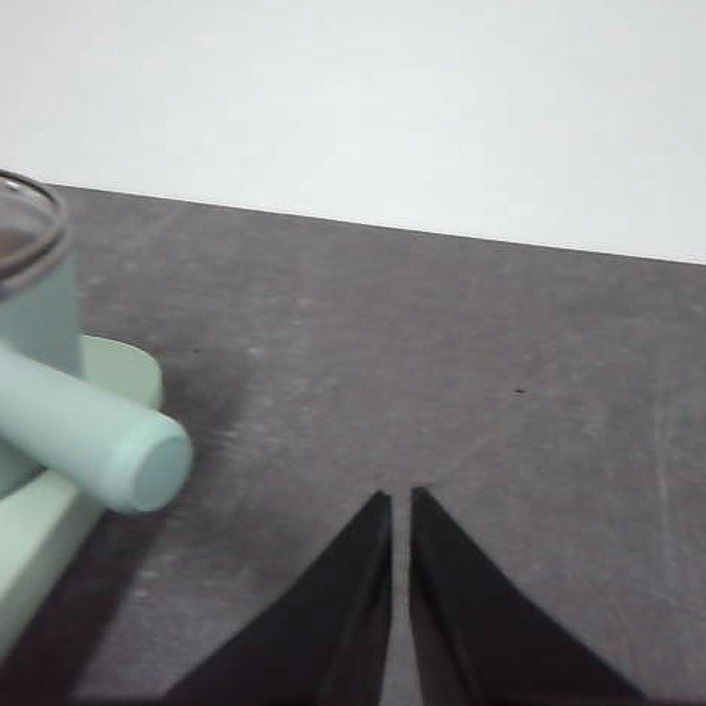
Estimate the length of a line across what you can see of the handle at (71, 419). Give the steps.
Physical size ≈ 2.7 cm
Opposite edges: (49, 465), (89, 384)
Apparent size = √((89 − 49)² + (465 − 384)²) = 90 px
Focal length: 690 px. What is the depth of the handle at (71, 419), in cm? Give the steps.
Distance = focal length × physical size ÷ apparent size = 690 × 2.7 ÷ 90 = 20.7 cm
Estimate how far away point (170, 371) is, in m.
0.46
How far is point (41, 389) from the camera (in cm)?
22.4
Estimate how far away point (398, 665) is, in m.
0.29
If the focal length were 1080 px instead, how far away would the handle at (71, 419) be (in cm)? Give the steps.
Distance = focal length × physical size ÷ apparent size = 1080 × 2.7 ÷ 90 = 32.4 cm
